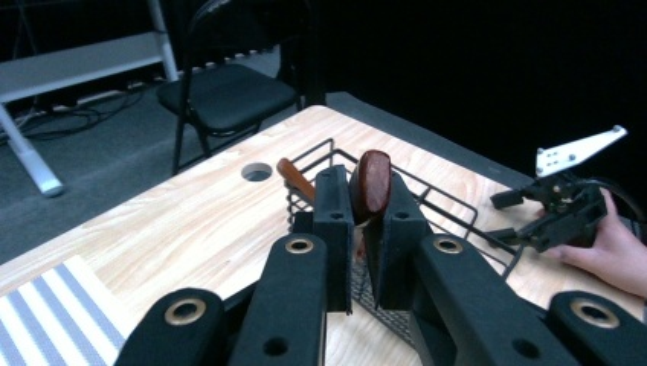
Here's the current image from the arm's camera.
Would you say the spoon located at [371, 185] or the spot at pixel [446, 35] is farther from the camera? Probably the spot at pixel [446, 35].
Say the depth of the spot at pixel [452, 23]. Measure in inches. Estimated at 51.4 in.
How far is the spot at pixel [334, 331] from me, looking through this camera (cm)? Looks like 34.4 cm.
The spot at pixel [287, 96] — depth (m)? 1.118 m.
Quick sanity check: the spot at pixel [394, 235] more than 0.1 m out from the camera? no
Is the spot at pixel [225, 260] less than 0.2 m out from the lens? no
